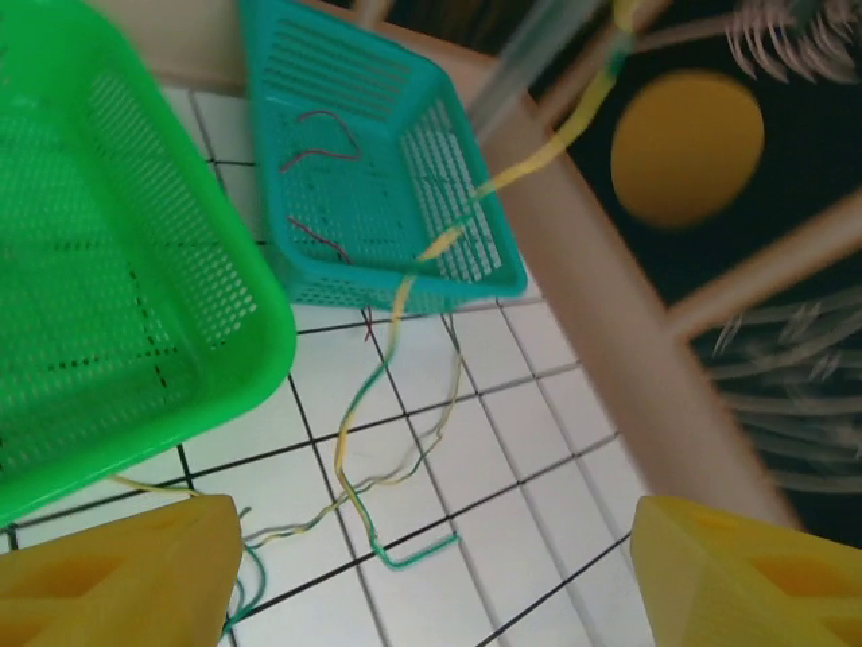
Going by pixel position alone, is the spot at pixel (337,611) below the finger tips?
yes
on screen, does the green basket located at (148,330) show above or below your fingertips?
above
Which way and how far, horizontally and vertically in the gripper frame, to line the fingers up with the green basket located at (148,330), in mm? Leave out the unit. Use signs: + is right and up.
(-218, -112)
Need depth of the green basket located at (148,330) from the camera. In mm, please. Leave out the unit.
407
